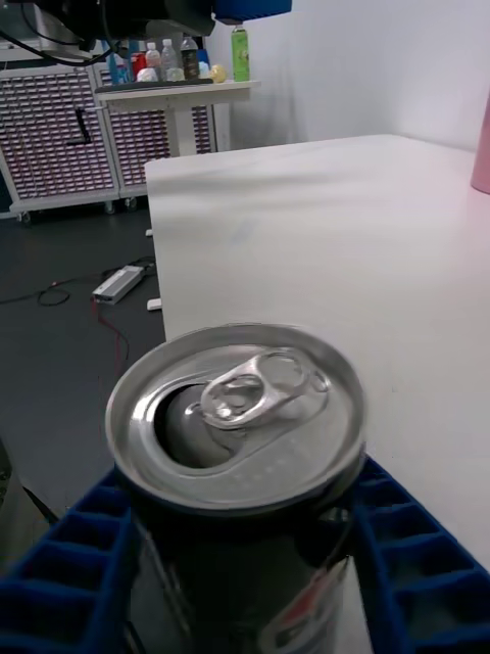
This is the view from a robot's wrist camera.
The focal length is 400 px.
Q: how far the surface at (79, 299) from the surface at (64, 145)
(in millimeters) Leave out the unit.
A: 1651
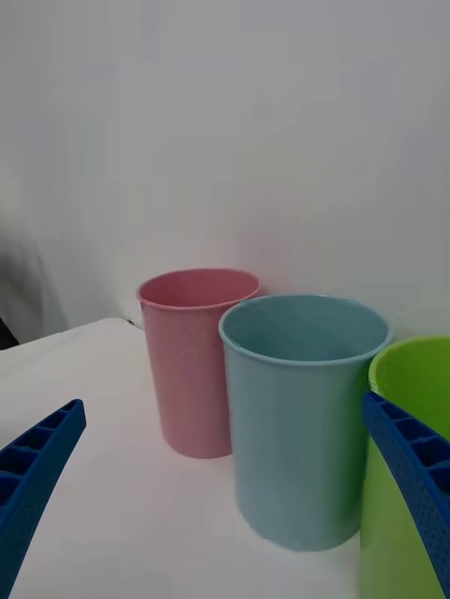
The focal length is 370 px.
Q: how far the pink bin located at (192, 366) from the surface at (412, 101)
(in millimeters) Leave out the unit.
A: 349
